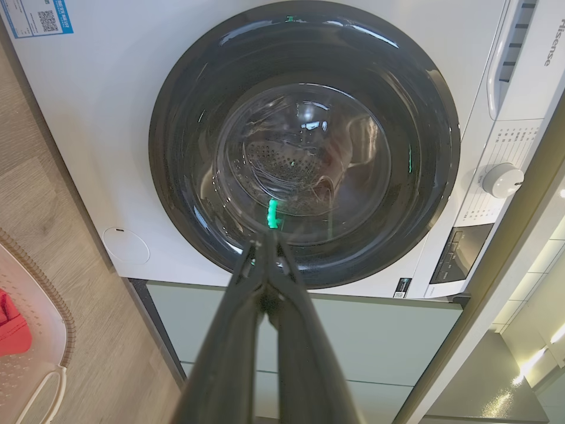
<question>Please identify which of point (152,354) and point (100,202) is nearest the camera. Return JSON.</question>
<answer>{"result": "point (100,202)"}</answer>
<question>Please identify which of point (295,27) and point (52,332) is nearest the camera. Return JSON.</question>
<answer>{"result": "point (295,27)"}</answer>
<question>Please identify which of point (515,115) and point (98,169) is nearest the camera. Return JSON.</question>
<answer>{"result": "point (515,115)"}</answer>
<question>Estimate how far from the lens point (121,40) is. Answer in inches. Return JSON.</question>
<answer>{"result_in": 15.3}</answer>
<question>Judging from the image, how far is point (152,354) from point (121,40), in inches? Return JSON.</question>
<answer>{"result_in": 37.2}</answer>
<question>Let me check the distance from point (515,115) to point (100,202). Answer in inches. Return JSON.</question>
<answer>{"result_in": 28.6}</answer>
